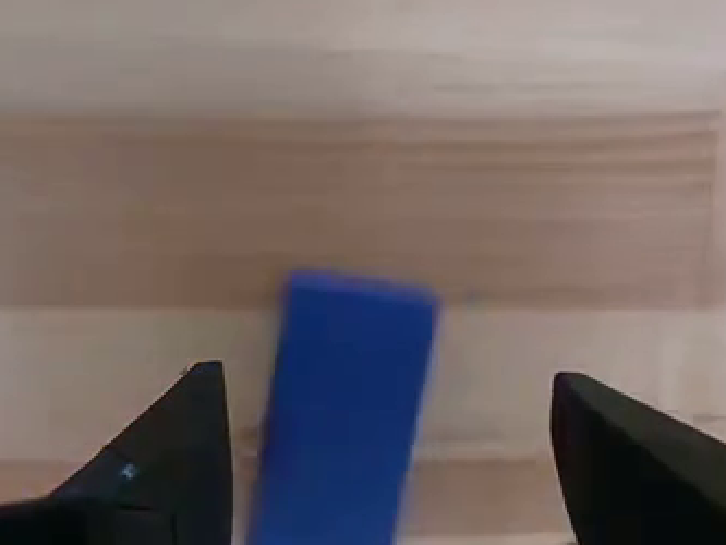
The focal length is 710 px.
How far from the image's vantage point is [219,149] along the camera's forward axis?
12.0 cm

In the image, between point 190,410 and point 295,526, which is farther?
point 295,526

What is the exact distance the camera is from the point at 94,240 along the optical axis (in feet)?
0.394

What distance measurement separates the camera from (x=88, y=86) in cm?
11.6

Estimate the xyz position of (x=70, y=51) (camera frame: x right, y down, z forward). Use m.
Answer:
(-0.047, -0.036, 0.115)

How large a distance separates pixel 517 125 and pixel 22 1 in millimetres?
84

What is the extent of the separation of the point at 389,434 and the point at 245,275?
0.037m

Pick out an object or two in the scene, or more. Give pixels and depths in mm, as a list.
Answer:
- blue block [334, 458]: 122 mm

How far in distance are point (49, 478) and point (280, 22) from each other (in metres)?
0.089

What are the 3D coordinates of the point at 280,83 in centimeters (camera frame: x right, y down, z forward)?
(-1.4, -3.2, 11.9)

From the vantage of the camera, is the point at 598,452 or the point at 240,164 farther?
the point at 240,164

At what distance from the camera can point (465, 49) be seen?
121mm

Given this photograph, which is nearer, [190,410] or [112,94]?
[190,410]

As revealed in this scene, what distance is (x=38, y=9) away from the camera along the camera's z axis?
114 mm

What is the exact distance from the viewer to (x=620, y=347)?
132mm

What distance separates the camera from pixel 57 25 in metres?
0.114

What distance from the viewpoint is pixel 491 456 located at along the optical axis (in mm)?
133

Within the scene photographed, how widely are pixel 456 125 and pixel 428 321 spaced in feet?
0.113
